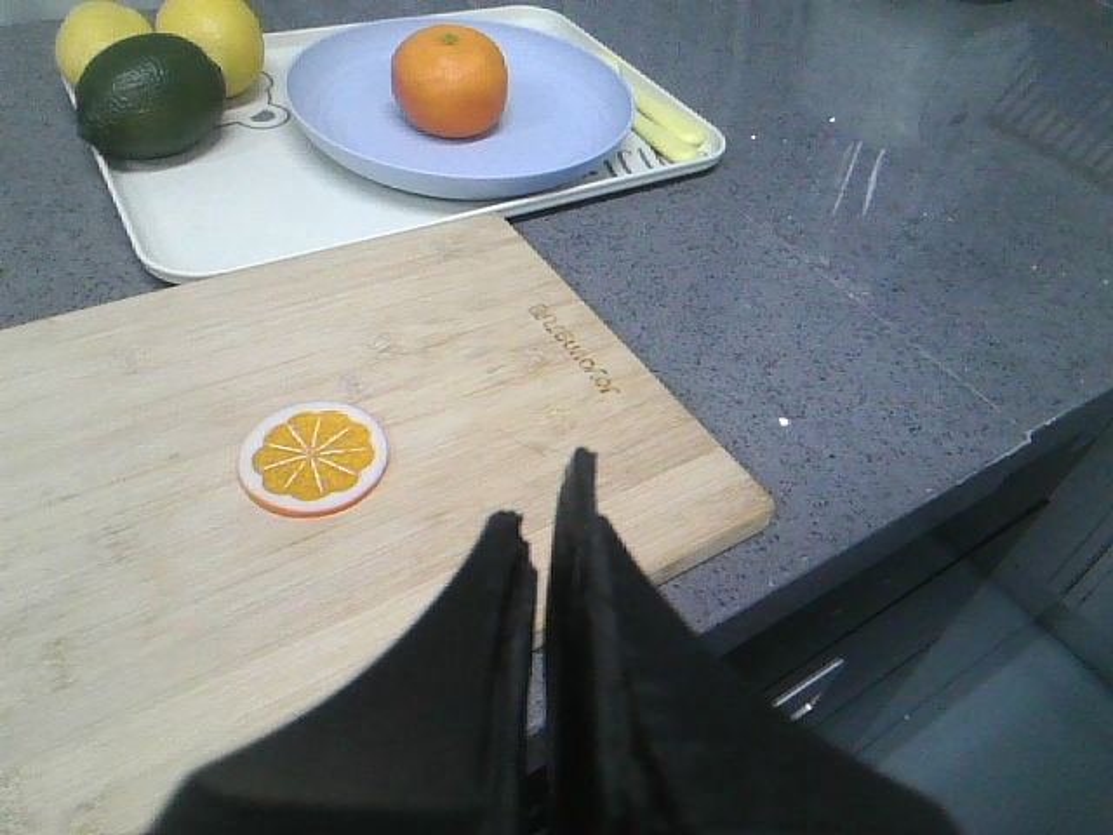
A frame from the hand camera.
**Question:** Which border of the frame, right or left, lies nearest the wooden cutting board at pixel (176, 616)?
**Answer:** Left.

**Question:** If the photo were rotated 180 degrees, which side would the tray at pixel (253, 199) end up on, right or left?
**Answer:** Right.

